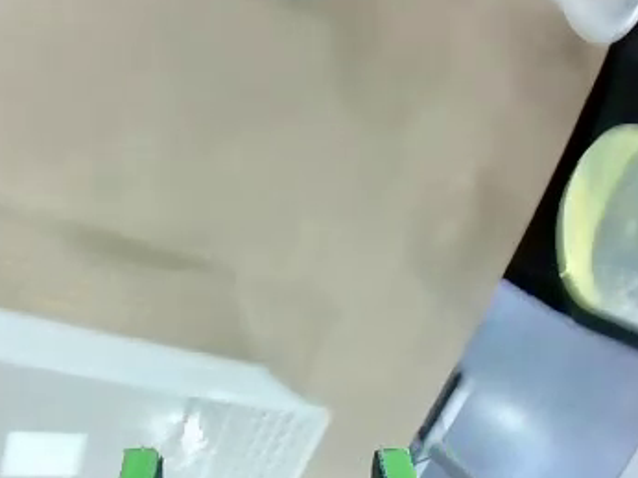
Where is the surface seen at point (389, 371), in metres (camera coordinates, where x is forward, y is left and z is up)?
(0.523, -0.058, -0.104)

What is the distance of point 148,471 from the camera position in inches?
5.04

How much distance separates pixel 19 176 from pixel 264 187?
14.8 centimetres

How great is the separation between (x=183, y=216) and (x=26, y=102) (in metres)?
0.11

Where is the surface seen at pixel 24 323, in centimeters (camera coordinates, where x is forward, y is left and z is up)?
(34.0, 16.1, -4.4)

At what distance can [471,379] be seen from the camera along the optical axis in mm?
2143

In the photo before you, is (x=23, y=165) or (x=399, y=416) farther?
(x=399, y=416)

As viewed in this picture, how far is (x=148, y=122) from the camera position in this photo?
1.164 ft

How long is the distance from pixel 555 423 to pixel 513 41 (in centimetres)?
241.5

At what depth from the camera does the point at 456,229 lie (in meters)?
0.51

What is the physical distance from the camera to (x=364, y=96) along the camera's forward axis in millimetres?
422

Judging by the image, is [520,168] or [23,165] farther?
[520,168]

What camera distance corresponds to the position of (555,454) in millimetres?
2662

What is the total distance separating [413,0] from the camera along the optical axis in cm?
41.7

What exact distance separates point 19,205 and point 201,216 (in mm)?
108

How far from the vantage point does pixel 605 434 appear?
286.5 cm
